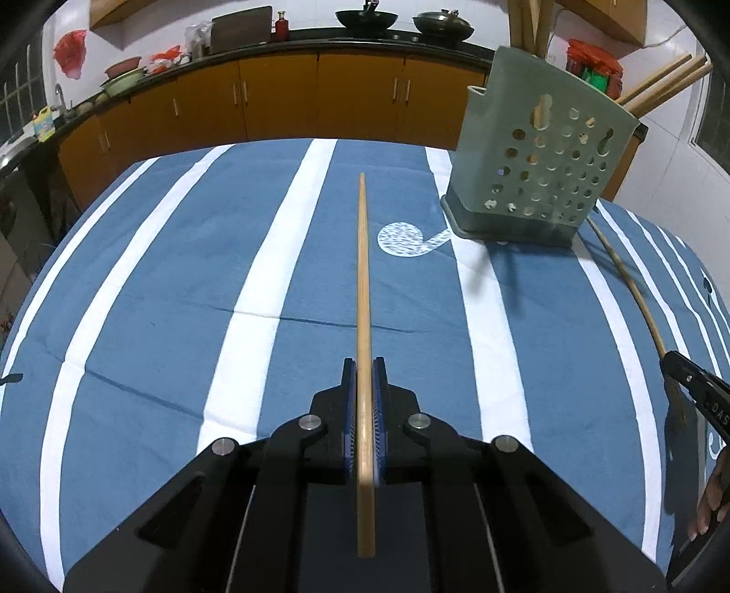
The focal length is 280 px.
**I want to know how far the spot at (602, 275) is from the camera. (in cm)**
The spot at (602, 275) lies at roughly 18.9cm from the camera.

**If you measured straight from the spot at (310, 233) to the spot at (602, 275) with a ruler, what would you get in cm?**
Between the spot at (310, 233) and the spot at (602, 275), the distance is 25.7cm.

**How do the spot at (221, 181) and the spot at (419, 279) compare, which is closer to the camera?**
Between the spot at (419, 279) and the spot at (221, 181), the nearer to the camera turns out to be the spot at (419, 279).

**Between the spot at (310, 233) and the spot at (467, 364), which is nearer the lens?**
Of the spot at (467, 364) and the spot at (310, 233), the lower depth value goes to the spot at (467, 364).

**Could you work out the distance between the spot at (467, 364) and the spot at (479, 261) in cm?**
The distance from the spot at (467, 364) to the spot at (479, 261) is 8.1cm.

**Quick one: depth of the spot at (238, 309) in cm?**
The spot at (238, 309) has a depth from the camera of 14.6cm.

